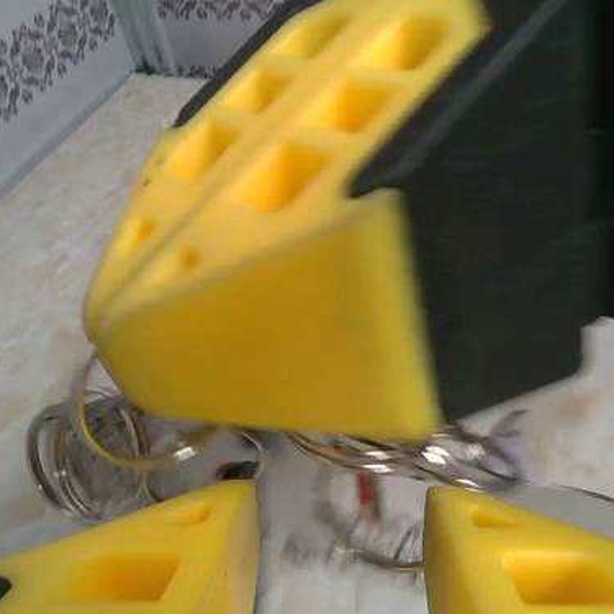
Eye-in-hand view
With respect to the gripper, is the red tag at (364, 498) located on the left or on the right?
The answer is right.

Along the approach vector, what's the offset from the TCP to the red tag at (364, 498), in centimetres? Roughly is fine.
About 21 centimetres.

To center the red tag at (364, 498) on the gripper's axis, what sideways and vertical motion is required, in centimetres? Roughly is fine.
It's 1 centimetre to the right and 20 centimetres down in the gripper's frame.

